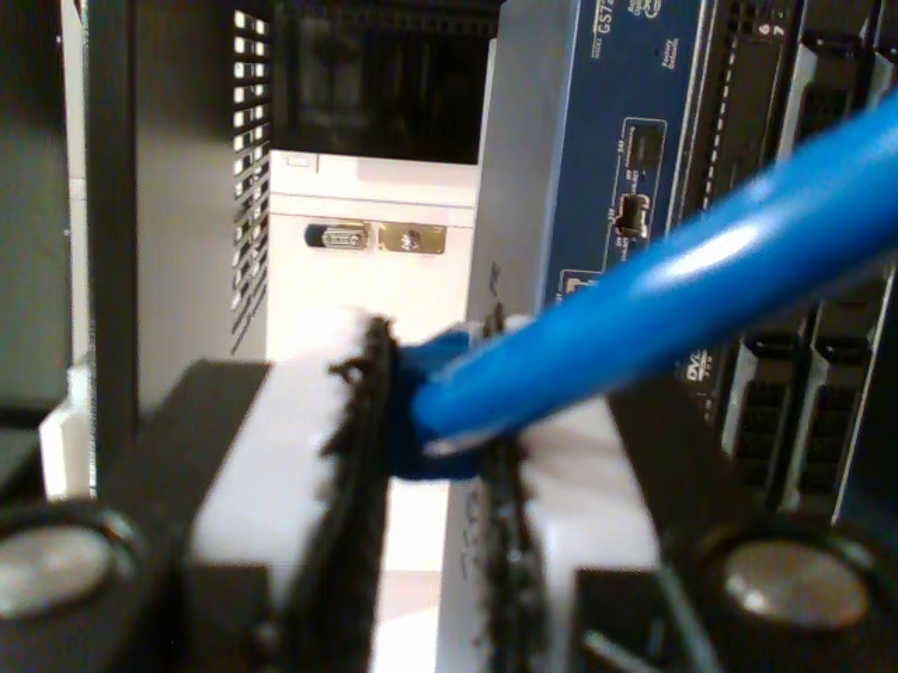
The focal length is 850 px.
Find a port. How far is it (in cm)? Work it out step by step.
Pixel: (632, 225)
Edges: (630, 237), (634, 194)
Size in pixels = sqrt((634 - 630)**2 + (237 - 194)**2) = 43 px
Actual size ~ 1.6 cm
Distance from the camera = focal length * actual size / size in pixels = 850 * 1.6 / 43 = 31.6 cm
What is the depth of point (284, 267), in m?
2.794
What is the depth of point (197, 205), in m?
0.423
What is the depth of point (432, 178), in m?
2.801
